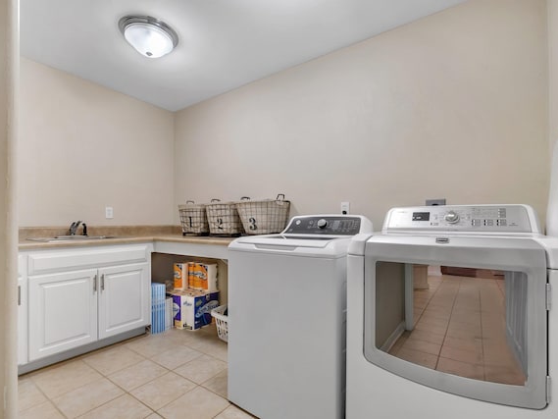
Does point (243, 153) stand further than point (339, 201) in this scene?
Yes

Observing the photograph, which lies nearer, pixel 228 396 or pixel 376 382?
pixel 376 382

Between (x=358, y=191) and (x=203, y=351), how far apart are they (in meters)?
1.75

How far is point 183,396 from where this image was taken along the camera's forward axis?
1.67 metres

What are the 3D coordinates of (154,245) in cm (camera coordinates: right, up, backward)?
(-117, -34, -267)

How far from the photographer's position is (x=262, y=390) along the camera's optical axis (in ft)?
4.75

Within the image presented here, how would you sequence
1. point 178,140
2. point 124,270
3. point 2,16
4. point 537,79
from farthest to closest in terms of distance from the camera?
point 178,140 > point 124,270 > point 537,79 > point 2,16

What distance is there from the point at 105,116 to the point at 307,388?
3060 millimetres

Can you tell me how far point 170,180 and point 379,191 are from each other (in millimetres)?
2566

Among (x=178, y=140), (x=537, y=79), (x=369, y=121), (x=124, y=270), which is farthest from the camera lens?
(x=178, y=140)

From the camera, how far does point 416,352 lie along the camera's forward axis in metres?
1.05

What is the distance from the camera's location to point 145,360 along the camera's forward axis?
210 cm

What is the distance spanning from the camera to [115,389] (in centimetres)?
176

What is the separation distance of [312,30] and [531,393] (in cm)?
223

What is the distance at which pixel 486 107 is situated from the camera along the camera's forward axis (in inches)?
63.2

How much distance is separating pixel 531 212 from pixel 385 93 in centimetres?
119

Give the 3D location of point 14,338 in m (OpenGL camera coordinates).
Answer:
(-0.42, -0.20, -0.45)

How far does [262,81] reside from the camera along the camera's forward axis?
2.65 m

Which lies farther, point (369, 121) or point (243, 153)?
point (243, 153)

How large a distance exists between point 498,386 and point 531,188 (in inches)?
44.6

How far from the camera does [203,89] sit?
9.58 feet

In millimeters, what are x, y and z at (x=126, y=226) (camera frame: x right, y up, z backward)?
(-1627, -177, -3022)

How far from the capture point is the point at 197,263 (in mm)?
2820
